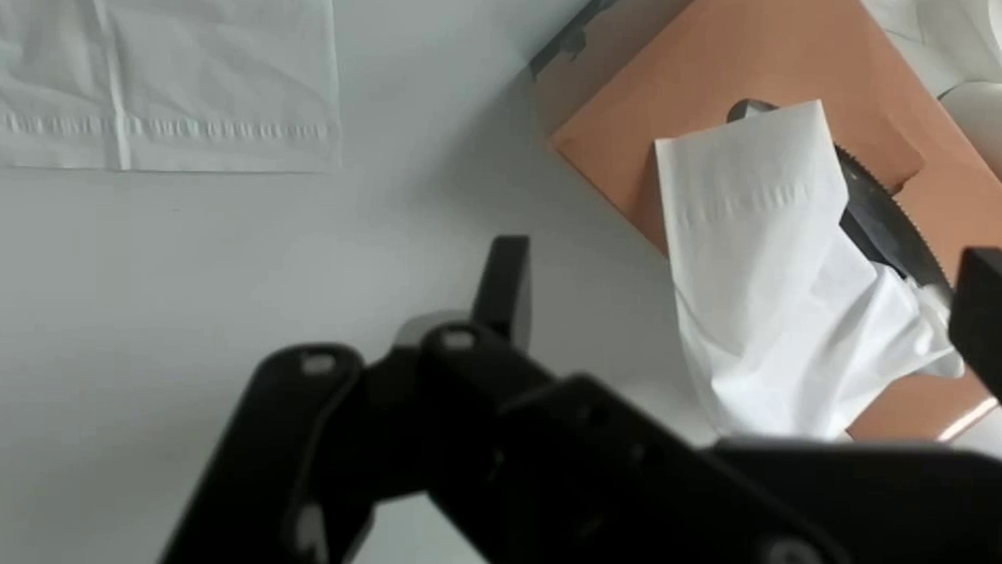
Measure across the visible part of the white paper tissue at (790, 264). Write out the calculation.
True size ~ 11.7 cm
Edges: (739, 119), (849, 427)
Size in pixels = sqrt((849 - 739)**2 + (427 - 119)**2) = 327 px
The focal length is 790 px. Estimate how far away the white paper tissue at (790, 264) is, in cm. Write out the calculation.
Depth = focal length * true size / size in pixels = 790 * 11.7 / 327 = 28.3 cm
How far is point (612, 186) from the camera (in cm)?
28.6
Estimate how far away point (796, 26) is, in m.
0.273
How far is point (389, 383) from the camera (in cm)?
11.3
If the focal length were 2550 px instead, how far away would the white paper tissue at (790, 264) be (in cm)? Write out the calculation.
Depth = focal length * true size / size in pixels = 2550 * 11.7 / 327 = 91.2 cm
